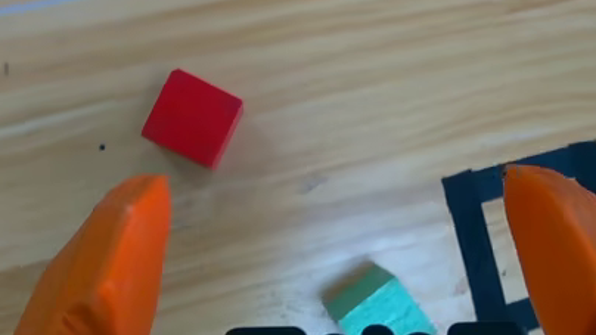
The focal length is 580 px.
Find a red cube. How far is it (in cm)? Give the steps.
Pixel: (193, 117)
Edges: (156, 100), (230, 137)
Size in the image = √((230 - 156)² + (137 - 100)²) = 83 px
Real size ≈ 4.2 cm
Distance = focal length · real size / size in the image = 580 · 4.2 / 83 = 29.3 cm
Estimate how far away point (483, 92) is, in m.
0.352
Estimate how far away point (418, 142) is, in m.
0.347
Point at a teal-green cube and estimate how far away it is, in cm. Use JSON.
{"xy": [373, 298], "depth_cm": 29.9}
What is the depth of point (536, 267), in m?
0.128
